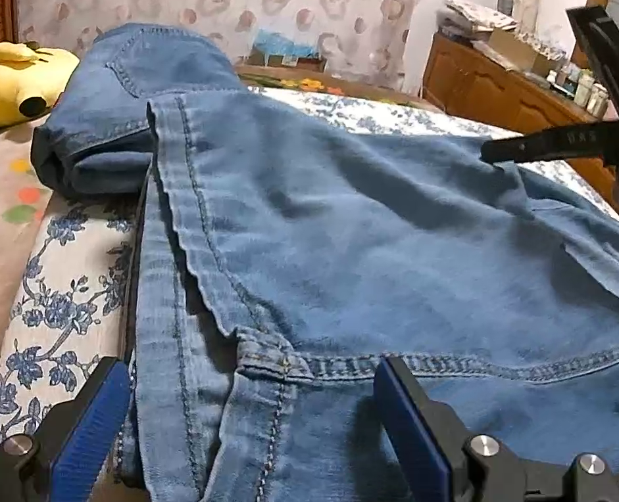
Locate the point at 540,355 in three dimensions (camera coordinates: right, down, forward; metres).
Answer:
(0.107, 0.046, 0.162)

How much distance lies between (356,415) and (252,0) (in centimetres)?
210.9

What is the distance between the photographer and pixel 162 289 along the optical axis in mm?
136

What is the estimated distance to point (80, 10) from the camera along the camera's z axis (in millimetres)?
1502

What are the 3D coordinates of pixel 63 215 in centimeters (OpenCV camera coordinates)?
(-14.9, -2.3, 21.7)

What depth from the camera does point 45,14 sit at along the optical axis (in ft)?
4.726

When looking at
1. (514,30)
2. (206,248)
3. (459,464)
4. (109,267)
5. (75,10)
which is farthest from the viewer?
(514,30)

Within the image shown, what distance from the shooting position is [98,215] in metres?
0.224

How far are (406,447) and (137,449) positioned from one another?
2.90 inches

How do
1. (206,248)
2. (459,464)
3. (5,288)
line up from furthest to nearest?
1. (5,288)
2. (206,248)
3. (459,464)

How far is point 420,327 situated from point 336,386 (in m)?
0.051

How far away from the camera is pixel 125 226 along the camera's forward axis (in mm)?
223

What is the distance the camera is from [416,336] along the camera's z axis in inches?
5.82

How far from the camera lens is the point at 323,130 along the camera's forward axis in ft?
0.716

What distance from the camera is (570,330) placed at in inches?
7.04

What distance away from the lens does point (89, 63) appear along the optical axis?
0.304m

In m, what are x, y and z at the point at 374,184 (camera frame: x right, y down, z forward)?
(0.035, -0.035, 0.212)

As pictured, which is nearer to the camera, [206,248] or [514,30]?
[206,248]

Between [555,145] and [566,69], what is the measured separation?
194.1 centimetres

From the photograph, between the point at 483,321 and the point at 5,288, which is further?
the point at 5,288

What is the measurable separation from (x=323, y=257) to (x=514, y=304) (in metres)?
0.100

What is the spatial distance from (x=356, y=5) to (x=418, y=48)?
0.465m

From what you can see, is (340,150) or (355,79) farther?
(355,79)
